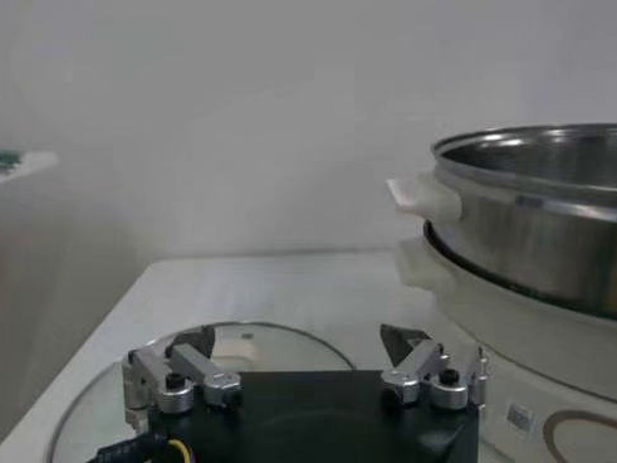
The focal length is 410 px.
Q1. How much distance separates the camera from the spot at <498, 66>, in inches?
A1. 24.8 in

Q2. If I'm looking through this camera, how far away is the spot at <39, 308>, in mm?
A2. 753 mm

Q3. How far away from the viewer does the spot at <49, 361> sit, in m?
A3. 0.791 m

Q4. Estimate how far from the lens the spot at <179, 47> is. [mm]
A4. 614 mm

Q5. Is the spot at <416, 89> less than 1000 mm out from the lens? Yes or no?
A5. yes

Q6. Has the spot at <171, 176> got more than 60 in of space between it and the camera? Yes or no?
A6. no

